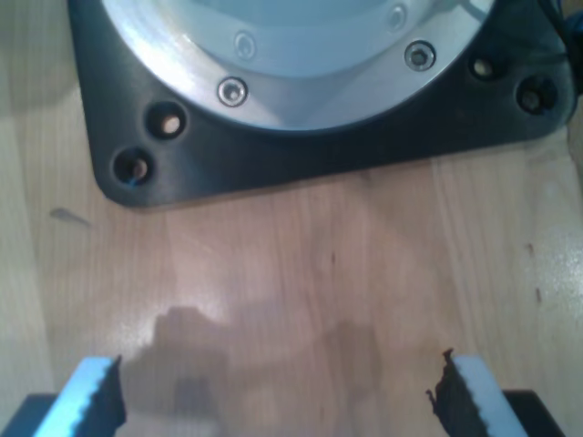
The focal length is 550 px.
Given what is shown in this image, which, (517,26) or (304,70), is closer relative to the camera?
(304,70)

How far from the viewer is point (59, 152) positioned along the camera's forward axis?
0.177 meters

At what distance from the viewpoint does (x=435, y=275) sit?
173 millimetres

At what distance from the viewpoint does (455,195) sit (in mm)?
174

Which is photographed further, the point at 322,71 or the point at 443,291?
the point at 443,291

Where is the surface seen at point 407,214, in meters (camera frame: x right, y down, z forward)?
(0.036, -0.003, 0.174)

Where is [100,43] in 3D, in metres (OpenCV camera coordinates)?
(-0.059, -0.055, 0.172)

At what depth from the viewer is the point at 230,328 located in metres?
0.173

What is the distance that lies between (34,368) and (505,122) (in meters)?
0.164

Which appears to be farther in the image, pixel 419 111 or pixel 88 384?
pixel 419 111

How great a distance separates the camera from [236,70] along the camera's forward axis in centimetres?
14.8

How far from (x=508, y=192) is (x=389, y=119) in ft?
0.153

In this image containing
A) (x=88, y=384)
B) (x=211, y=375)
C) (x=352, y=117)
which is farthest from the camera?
(x=211, y=375)

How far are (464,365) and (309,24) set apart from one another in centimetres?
7.5

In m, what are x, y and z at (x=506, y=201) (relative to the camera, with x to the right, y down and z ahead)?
(0.066, -0.007, 0.174)

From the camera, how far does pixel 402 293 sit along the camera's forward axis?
6.82 inches

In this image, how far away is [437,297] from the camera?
17.3cm

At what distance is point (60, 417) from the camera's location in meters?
0.104

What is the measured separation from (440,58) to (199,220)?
85 mm

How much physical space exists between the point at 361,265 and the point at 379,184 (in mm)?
26

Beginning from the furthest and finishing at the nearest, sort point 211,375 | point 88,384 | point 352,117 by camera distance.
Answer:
point 211,375 > point 352,117 > point 88,384

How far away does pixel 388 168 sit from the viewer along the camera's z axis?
17.5 cm

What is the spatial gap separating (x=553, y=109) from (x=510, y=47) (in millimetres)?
34
